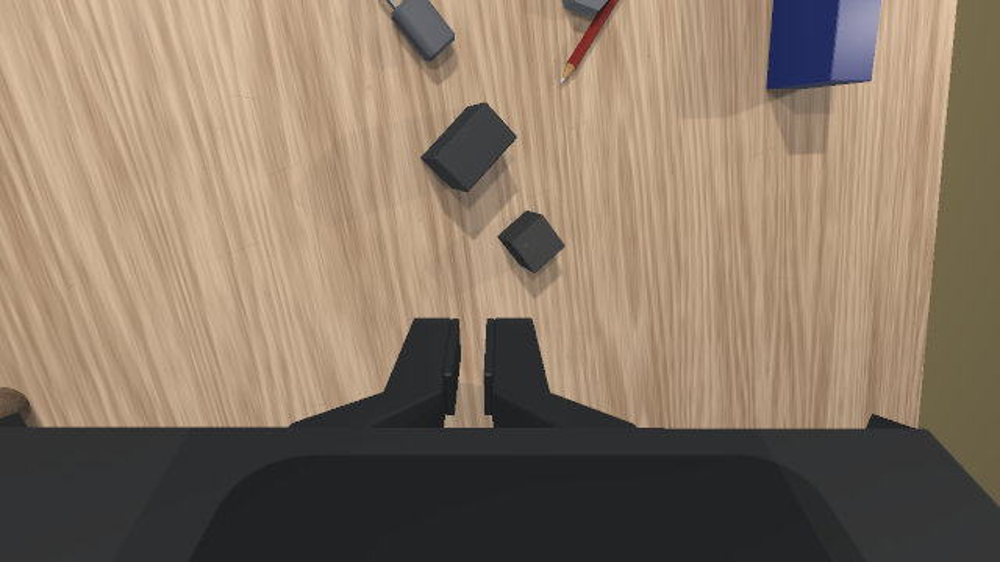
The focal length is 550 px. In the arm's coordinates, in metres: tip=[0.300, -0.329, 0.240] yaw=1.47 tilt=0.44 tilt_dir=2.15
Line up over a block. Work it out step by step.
Block: pixel (469, 147)
Where the gripper would land: (353, 208)
Error right in the image ~ 0.067 m
Error up in the image ~ 0.038 m
Image right, in the arm's axes = (cos(yaw), sin(yaw)) = (cos(1.47), sin(1.47)) = (0.101, 0.995)
Image up, in the arm's axes = (-sin(yaw), cos(yaw)) = (-0.995, 0.101)
Move = error right * image right + error up * image up = 0.067 * (0.101, 0.995) + 0.038 * (-0.995, 0.101) = (-0.031, 0.071) m
Target = tip + move = (0.300, -0.329) + (-0.031, 0.071) = (0.269, -0.258) m
Distance to move = sqrt((-0.031)**2 + 0.071**2) = 0.077 m
Lined up before moving (within 0.02 m)? 0.077 >= 0.02, so no
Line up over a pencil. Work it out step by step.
Pencil: pixel (588, 38)
Where the gripper would land: (353, 208)
Error right in the image ~ 0.164 m
Error up in the image ~ 0.111 m
Image right, in the arm's axes = (cos(yaw), sin(yaw)) = (cos(1.47), sin(1.47)) = (0.101, 0.995)
Image up, in the arm's axes = (-sin(yaw), cos(yaw)) = (-0.995, 0.101)
Move = error right * image right + error up * image up = 0.164 * (0.101, 0.995) + 0.111 * (-0.995, 0.101) = (-0.094, 0.174) m
Target = tip + move = (0.300, -0.329) + (-0.094, 0.174) = (0.206, -0.155) m
Distance to move = sqrt((-0.094)**2 + 0.174**2) = 0.198 m
Lined up before moving (within 0.02 m)? 0.198 >= 0.02, so no
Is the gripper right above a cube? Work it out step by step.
Cube: pixel (532, 241)
Where the gripper would land: (353, 208)
Error right in the image ~ 0.114 m
Error up in the image ~ -0.025 m
Image right, in the arm's axes = (cos(yaw), sin(yaw)) = (cos(1.47), sin(1.47)) = (0.101, 0.995)
Image up, in the arm's axes = (-sin(yaw), cos(yaw)) = (-0.995, 0.101)
Move = error right * image right + error up * image up = 0.114 * (0.101, 0.995) + (-0.025) * (-0.995, 0.101) = (0.036, 0.111) m
Target = tip + move = (0.300, -0.329) + (0.036, 0.111) = (0.336, -0.218) m
Distance to move = sqrt(0.036**2 + 0.111**2) = 0.117 m
Lined up (within 0.02 m)? 0.117 >= 0.02, so no
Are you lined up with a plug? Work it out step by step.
Plug: pixel (422, 27)
Where the gripper would land: (353, 208)
Error right in the image ~ 0.045 m
Error up in the image ~ 0.109 m
Image right, in the arm's axes = (cos(yaw), sin(yaw)) = (cos(1.47), sin(1.47)) = (0.101, 0.995)
Image up, in the arm's axes = (-sin(yaw), cos(yaw)) = (-0.995, 0.101)
Move = error right * image right + error up * image up = 0.045 * (0.101, 0.995) + 0.109 * (-0.995, 0.101) = (-0.104, 0.056) m
Target = tip + move = (0.300, -0.329) + (-0.104, 0.056) = (0.196, -0.273) m
Distance to move = sqrt((-0.104)**2 + 0.056**2) = 0.118 m
Lined up (within 0.02 m)? 0.118 >= 0.02, so no
